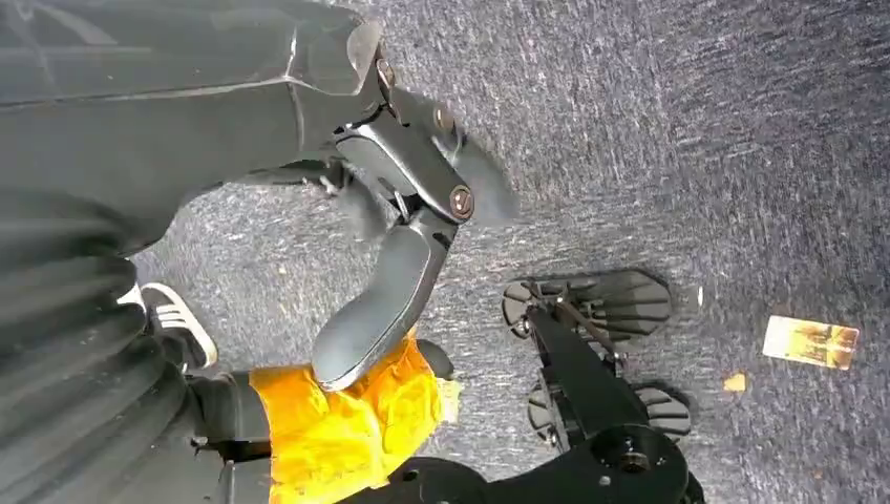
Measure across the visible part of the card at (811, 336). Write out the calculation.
True size ≈ 5.1 cm
Endpoints: (807, 362), (814, 321)
Apparent size = √((814 - 807)² + (362 - 321)²) = 42 px
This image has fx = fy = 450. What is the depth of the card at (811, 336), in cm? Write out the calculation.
Depth = focal length × true size / apparent size = 450 × 5.1 / 42 = 54.6 cm
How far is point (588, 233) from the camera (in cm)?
61.9
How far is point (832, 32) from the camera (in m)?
0.456
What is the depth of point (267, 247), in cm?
93.4
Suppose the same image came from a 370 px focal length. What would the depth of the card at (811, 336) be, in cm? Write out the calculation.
Depth = focal length × true size / apparent size = 370 × 5.1 / 42 = 44.9 cm
